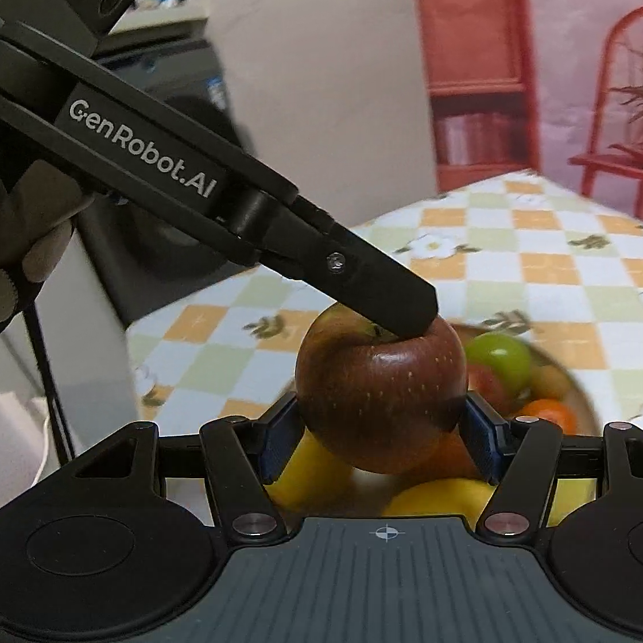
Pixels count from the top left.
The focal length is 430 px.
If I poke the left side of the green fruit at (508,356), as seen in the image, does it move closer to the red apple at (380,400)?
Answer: no
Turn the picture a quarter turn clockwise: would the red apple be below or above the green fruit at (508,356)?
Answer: above
